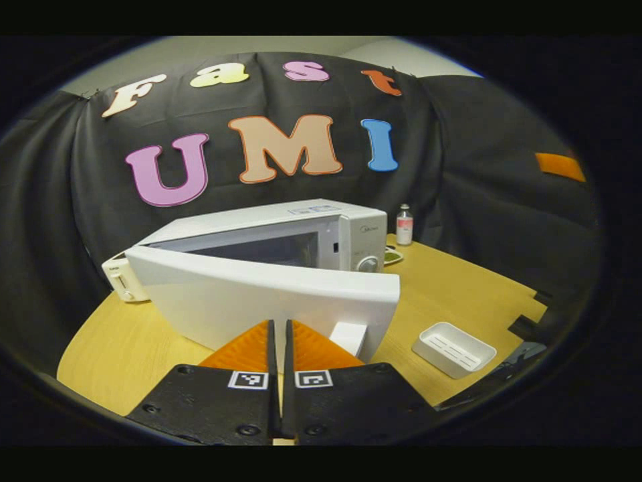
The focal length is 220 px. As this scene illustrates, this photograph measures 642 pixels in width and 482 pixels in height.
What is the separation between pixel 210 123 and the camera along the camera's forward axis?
51.6 centimetres

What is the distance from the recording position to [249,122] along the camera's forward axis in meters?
0.560

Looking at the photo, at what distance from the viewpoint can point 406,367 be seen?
25.1 cm

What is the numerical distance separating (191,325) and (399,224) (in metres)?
0.697

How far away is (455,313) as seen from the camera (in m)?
0.355

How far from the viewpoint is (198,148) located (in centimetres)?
52.7

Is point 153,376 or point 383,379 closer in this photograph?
point 383,379

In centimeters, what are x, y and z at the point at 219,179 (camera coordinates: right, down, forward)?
(-30.9, -22.2, 58.7)

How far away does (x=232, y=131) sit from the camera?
55.2 cm

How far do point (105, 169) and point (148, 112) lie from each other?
10.61 inches

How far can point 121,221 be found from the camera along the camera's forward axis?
0.486 metres

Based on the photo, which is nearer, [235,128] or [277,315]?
[277,315]

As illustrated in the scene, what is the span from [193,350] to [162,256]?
0.772 ft

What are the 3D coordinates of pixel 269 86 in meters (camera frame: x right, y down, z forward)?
(-0.140, -0.618, 0.544)

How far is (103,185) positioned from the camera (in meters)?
0.415

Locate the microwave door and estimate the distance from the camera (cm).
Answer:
[266, 301], 15.6 cm

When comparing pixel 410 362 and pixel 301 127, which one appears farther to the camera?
pixel 301 127

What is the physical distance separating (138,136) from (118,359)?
739 mm
